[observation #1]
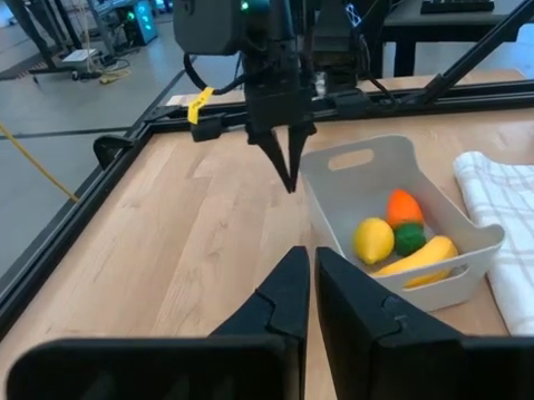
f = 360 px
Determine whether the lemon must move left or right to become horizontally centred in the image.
left

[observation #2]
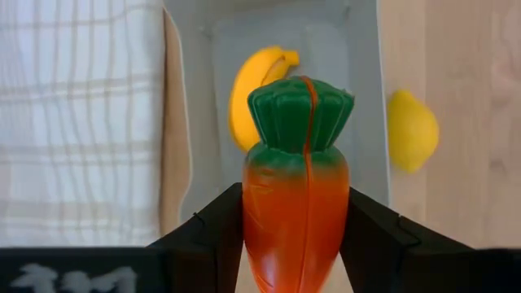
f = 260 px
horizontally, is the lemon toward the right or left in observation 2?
right

